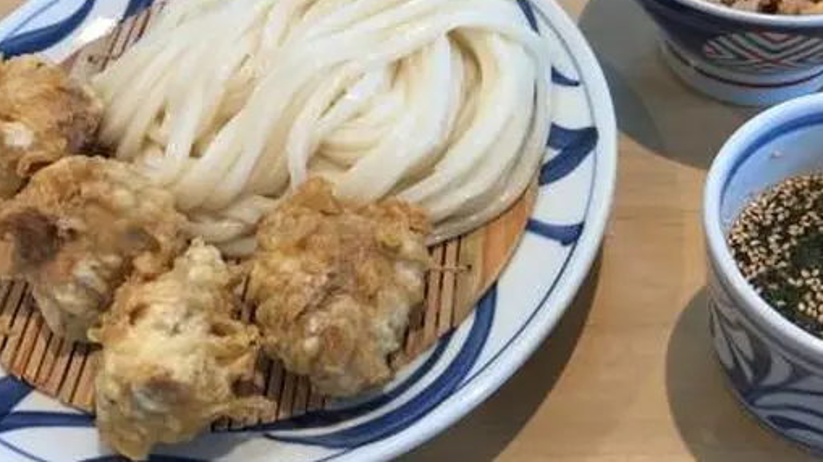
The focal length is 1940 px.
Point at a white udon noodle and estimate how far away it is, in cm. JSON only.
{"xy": [333, 91], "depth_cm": 64.3}
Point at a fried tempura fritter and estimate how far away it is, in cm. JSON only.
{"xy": [337, 286], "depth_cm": 57.2}
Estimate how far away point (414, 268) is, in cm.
58.7
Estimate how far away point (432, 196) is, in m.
0.624
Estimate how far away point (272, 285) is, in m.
0.572
